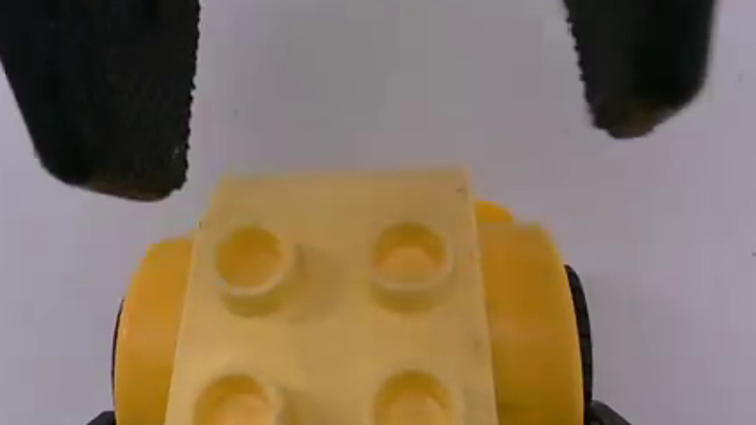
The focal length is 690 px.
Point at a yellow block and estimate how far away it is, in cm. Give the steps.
Position in the image: (333, 397)
Opposite edges: (175, 365), (490, 357)
Size in the image = √((490 − 175)² + (365 − 357)²) = 315 px
Actual size ≈ 3.1 cm
Distance = focal length × actual size / size in the image = 690 × 3.1 / 315 = 6.8 cm
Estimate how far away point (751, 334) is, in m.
0.107
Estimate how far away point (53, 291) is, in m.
0.127
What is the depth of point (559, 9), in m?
0.158
